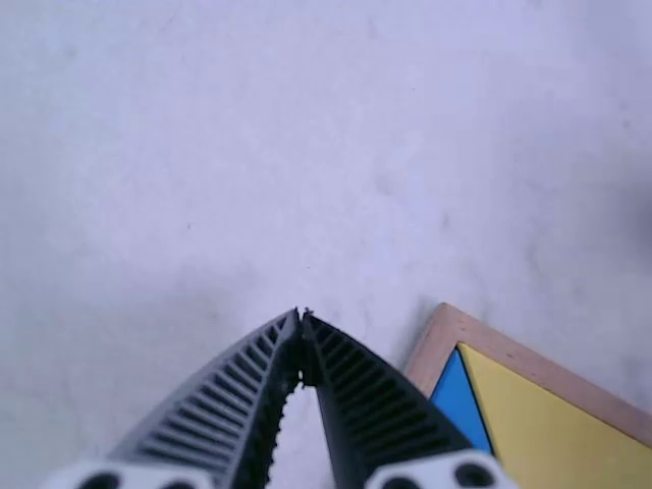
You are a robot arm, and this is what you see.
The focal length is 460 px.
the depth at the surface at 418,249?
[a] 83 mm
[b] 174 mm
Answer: b
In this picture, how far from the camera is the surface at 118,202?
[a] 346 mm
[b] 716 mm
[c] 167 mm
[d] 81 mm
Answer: c
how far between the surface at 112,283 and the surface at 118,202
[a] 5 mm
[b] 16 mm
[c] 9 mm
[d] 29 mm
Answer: d
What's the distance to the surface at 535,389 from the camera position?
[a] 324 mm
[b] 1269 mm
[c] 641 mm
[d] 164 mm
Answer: d
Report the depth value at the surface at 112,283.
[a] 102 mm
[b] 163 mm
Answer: b
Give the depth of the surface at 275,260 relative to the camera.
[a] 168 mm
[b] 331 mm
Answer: a
